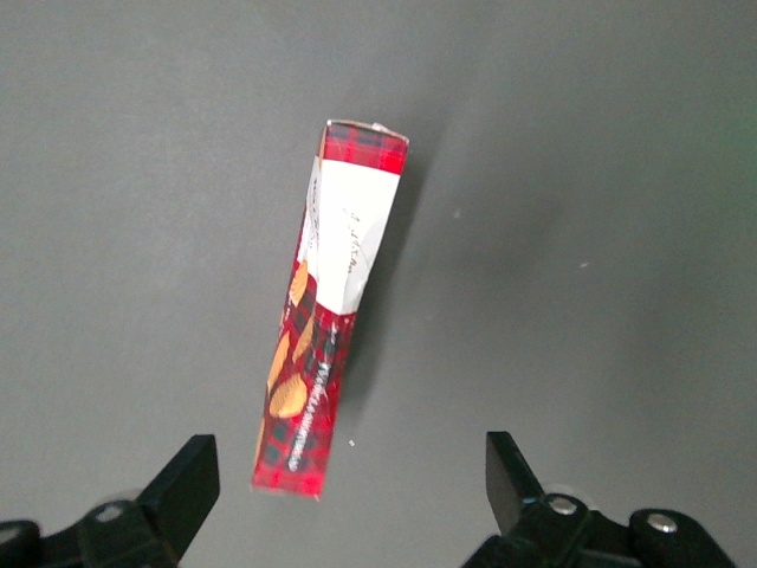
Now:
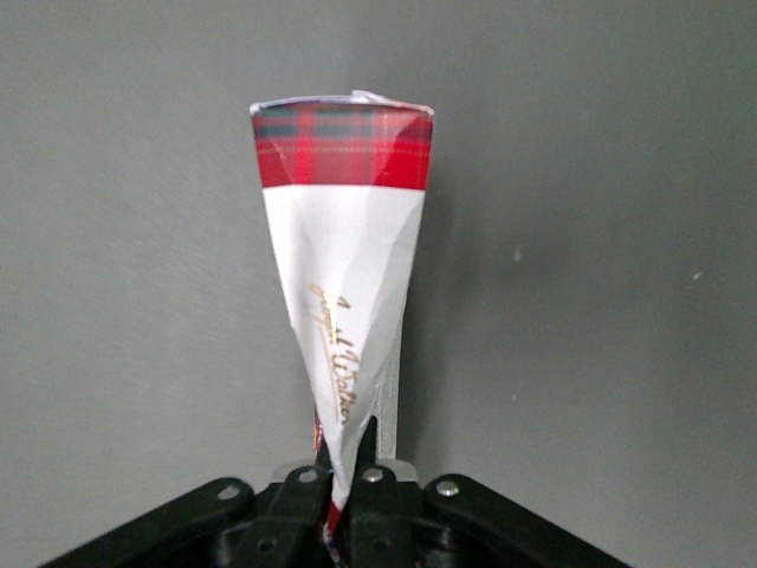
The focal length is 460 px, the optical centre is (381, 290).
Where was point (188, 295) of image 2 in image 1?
[212, 179]
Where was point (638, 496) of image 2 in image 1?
[501, 414]
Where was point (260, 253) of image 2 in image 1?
[271, 162]
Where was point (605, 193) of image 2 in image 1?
[532, 185]
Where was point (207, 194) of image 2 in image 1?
[243, 109]
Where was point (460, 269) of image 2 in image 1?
[413, 213]
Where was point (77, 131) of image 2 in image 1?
[159, 36]
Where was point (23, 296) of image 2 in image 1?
[92, 148]
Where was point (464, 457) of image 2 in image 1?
[383, 351]
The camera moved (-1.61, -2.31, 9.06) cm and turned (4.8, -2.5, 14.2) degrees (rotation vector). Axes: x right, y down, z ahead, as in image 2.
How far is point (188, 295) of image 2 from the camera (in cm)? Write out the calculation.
In image 1: (212, 179)
Lens distortion: small
Corrected for the turn = (212, 179) rotated by (-4.8, 2.5, -14.2) degrees = (220, 261)
Shift in y = 261 - 295 = -34 px
Pixels from centre = 261 - 290 = -29 px
Depth = (focal length × move down - pixels from centre × move ahead) / shift = (460 × (-2.31) - (-29) × 9.06) / (-34) = (-1062.6 - (-262.74)) / (-34) = -799.86 / (-34) = 23.5 cm
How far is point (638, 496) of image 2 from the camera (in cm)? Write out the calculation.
In image 1: (501, 414)
Lens distortion: small
Corrected for the turn = (501, 414) rotated by (-4.8, 2.5, -14.2) degrees = (558, 421)
Shift in x = 558 - 638 = -80 px
Pixels from centre = 558 - 381 = 177 px
Depth = (focal length × move right - pixels from centre × move ahead) / shift = (460 × (-1.61) - 177 × 9.06) / (-80) = (-740.6 - 1603.62) / (-80) = -2344.22 / (-80) = 29.3 cm
